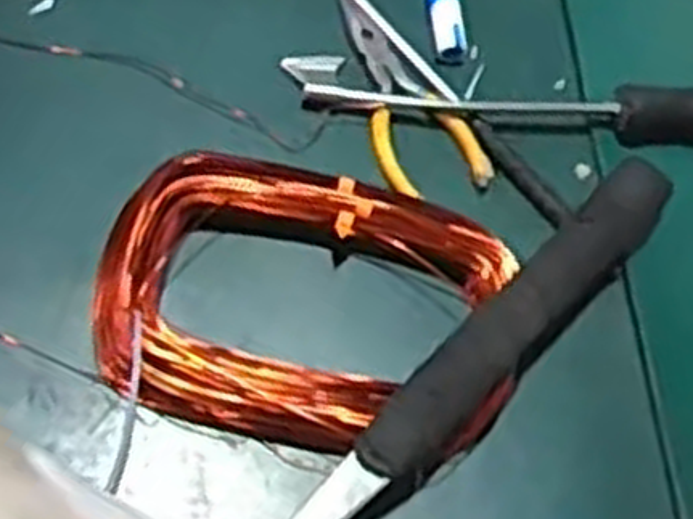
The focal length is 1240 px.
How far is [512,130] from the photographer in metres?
0.604

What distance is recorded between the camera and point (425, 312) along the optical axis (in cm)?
55.7

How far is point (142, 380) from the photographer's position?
516 mm

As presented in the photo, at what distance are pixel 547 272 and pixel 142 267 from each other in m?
0.174

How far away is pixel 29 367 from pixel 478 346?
7.41 inches

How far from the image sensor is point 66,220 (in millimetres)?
558

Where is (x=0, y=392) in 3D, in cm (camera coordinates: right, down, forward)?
(-14.3, 5.5, 51.0)

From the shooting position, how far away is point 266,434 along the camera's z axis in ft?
1.712

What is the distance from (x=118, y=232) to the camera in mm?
546

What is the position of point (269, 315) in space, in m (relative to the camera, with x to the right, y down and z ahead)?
(-0.035, 0.025, 0.555)

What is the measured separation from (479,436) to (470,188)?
0.401 feet

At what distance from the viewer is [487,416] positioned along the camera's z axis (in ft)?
1.727

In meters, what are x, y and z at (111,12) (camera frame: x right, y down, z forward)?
(-0.118, -0.125, 0.618)

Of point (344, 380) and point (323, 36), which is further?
point (323, 36)

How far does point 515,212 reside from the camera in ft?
1.915

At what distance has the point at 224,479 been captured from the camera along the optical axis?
0.514 metres

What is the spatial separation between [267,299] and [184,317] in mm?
38

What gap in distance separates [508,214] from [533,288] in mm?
63

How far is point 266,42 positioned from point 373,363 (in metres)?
0.173

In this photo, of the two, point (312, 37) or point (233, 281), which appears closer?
point (233, 281)
